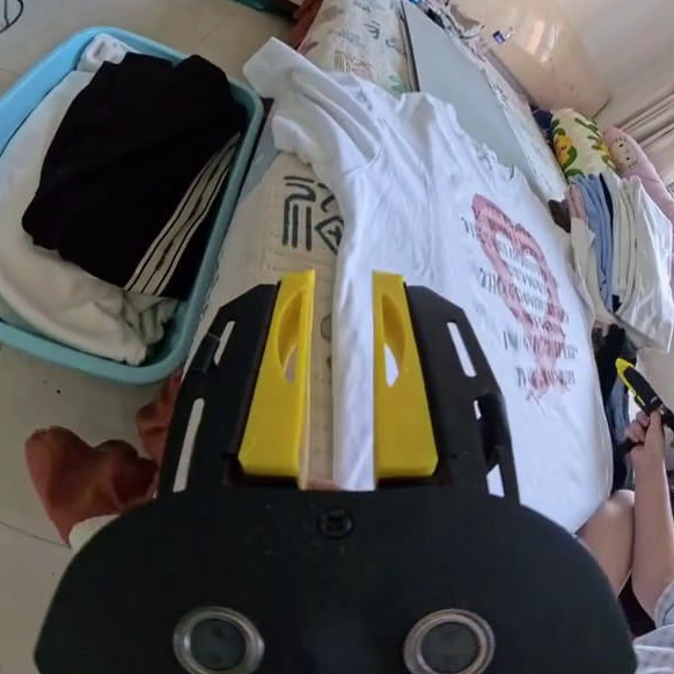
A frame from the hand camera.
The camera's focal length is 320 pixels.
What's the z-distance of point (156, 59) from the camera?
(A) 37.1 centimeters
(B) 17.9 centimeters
(A)
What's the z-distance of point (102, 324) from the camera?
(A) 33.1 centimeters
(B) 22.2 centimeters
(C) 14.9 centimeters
(A)
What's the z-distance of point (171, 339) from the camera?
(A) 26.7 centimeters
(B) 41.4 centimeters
(B)
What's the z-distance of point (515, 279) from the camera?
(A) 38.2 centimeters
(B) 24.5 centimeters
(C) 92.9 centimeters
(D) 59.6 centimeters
(A)
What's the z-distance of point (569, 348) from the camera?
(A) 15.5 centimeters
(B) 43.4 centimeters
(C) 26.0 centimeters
(B)
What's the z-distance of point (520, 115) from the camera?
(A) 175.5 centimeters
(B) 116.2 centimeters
(B)
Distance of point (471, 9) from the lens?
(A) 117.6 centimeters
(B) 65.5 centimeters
(A)
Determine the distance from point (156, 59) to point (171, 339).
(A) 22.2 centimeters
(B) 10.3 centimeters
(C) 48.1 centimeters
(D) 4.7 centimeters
(C)
